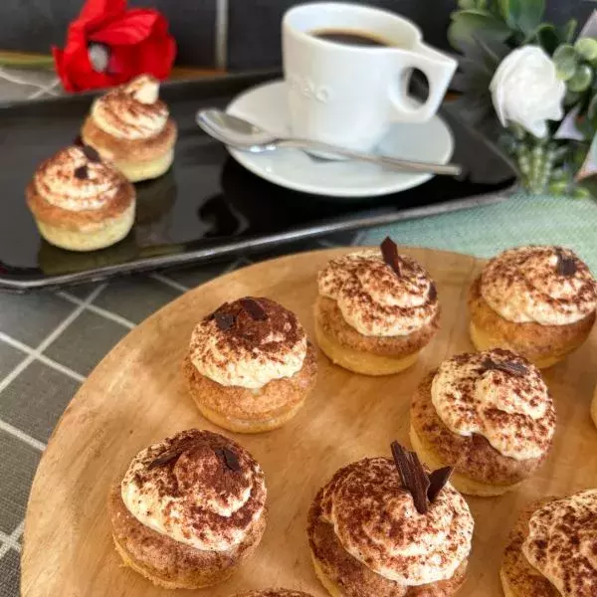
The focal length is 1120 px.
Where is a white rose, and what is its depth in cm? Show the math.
Position in the image: (527, 90)
Opposite edges: (519, 48), (537, 136)
Apparent size = sqrt((537 - 519)^2 + (136 - 48)^2) = 90 px
Real size: about 4.3 cm
Depth = focal length * real size / apparent size = 1120 * 4.3 / 90 = 53.5 cm
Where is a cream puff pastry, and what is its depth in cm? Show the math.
Position in the image: (389, 530)
Opposite edges: (307, 524), (471, 538)
Apparent size = sqrt((471 - 307)^2 + (538 - 524)^2) = 165 px
Real size: about 5.8 cm
Depth = focal length * real size / apparent size = 1120 * 5.8 / 165 = 39.4 cm
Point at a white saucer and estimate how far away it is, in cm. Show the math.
Position in the image: (336, 172)
Opposite edges: (229, 148), (446, 162)
Apparent size = sqrt((446 - 229)^2 + (162 - 148)^2) = 217 px
Real size: about 10.6 cm
Depth = focal length * real size / apparent size = 1120 * 10.6 / 217 = 54.7 cm
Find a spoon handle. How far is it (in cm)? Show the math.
Position in the image: (373, 157)
Opposite edges: (276, 141), (461, 173)
Apparent size = sqrt((461 - 276)^2 + (173 - 141)^2) = 188 px
Real size: about 9.1 cm
Depth = focal length * real size / apparent size = 1120 * 9.1 / 188 = 54.2 cm
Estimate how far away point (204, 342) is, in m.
0.442
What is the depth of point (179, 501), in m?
0.393
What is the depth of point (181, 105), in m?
0.586
